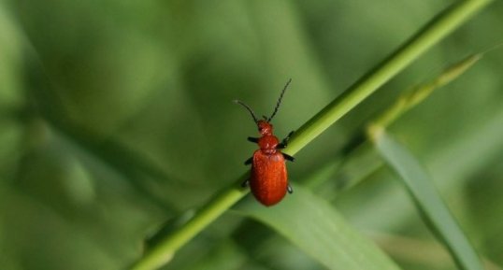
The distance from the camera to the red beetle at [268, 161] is 0.145 m.
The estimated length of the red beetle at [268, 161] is 0.017 m.
